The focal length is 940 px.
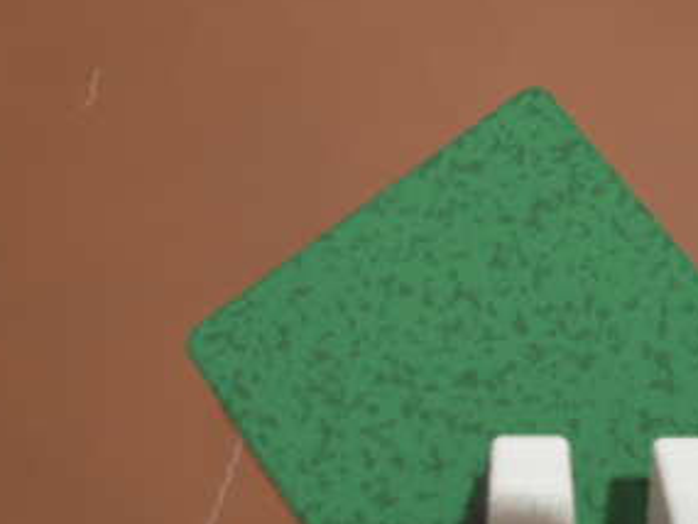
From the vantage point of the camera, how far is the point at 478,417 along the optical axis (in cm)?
12.8

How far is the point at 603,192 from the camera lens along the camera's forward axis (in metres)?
0.131

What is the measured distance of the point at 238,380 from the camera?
13.5cm

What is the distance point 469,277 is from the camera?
13.2 centimetres

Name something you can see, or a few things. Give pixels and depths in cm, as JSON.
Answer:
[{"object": "sponge", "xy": [540, 346], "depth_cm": 12.8}]

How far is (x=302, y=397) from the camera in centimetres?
13.3
